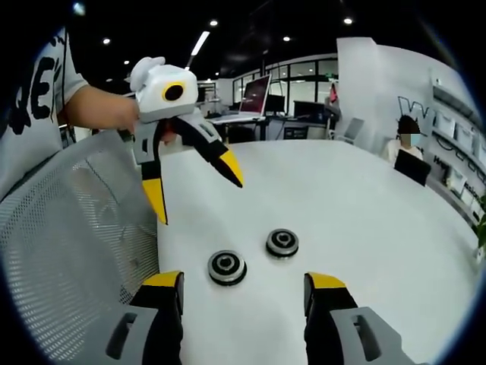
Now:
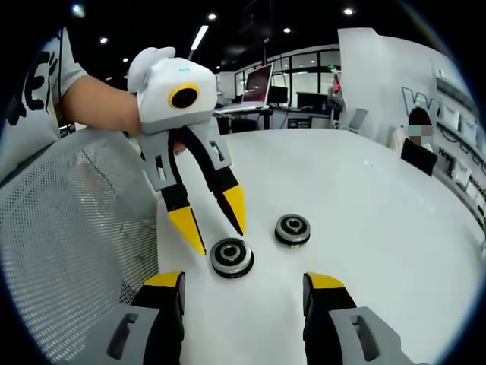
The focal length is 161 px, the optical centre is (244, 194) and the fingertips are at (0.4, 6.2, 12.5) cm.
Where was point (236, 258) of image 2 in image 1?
[231, 268]
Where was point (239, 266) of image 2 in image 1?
[233, 275]
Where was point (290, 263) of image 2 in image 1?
[280, 273]
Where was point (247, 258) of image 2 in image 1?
[240, 268]
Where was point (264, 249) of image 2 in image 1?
[256, 260]
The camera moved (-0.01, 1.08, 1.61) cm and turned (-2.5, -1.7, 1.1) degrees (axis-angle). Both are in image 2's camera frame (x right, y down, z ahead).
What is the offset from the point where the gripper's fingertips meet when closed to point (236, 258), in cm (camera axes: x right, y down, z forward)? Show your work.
Match in image 1: (231, 268)
Lens distortion: small
Without the rotation = (231, 268) rotated by (2.5, 1.7, -1.1) degrees = (237, 260)
Shift in y = 260 - 258 = 2 px, too small to triangulate
Depth by eye ≈ 14.6 cm
Right of the camera ≈ -0.7 cm
Down from the camera ≈ 6.1 cm
From the fingertips = (right, down, depth) - fingertips = (-0.7, 6.1, 14.6) - (0.4, 6.2, 12.5) = (-1.1, -0.1, 2.1) cm
If I closed now, would that point be between the fingertips? no
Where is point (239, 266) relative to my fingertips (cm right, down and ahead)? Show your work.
Match in image 1: (233, 275)
Lens distortion: small
Without the rotation = (233, 275) rotated by (2.5, 1.7, -1.1) degrees = (239, 266)
Shift in x = 239 - 239 = 0 px, too small to triangulate
Depth by eye ≈ 14.0 cm
Right of the camera ≈ -0.4 cm
Down from the camera ≈ 6.8 cm
From the fingertips = (right, down, depth) - fingertips = (-0.4, 6.8, 14.0) - (0.4, 6.2, 12.5) = (-0.8, 0.6, 1.5) cm
If I closed now, would that point be between the fingertips? maybe
